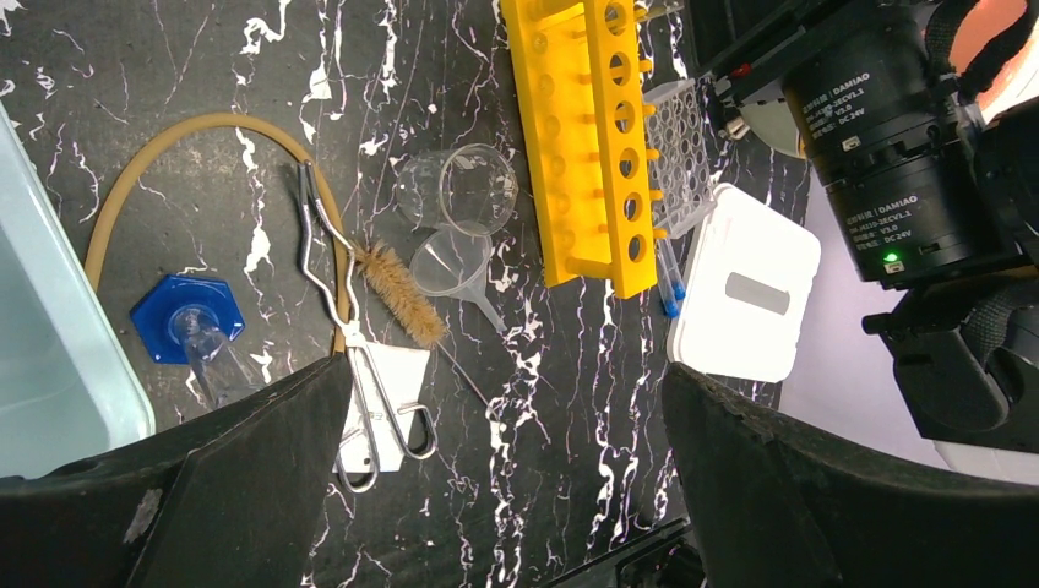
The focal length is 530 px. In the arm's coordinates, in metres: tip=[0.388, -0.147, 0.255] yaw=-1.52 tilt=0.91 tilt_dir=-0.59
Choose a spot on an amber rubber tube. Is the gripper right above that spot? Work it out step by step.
Amber rubber tube: at (222, 119)
Where the gripper would land: (274, 269)
Offset right in the image ≈ -0.023 m
Offset up in the image ≈ 0.088 m
Image right, in the arm's axes = (cos(yaw), sin(yaw)) = (cos(-1.52), sin(-1.52)) = (0.051, -0.999)
Image up, in the arm's axes = (-sin(yaw), cos(yaw)) = (0.999, 0.051)
Move = offset right × image right + offset up × image up = -0.023 × (0.051, -0.999) + 0.088 × (0.999, 0.051) = (0.087, 0.027) m
New position = tip + move = (0.388, -0.147) + (0.087, 0.027) = (0.475, -0.120) m
Distance to move = √(0.087² + 0.027²) = 0.091 m
Lined up (within 0.02 m)? 0.091 ≥ 0.02, so no
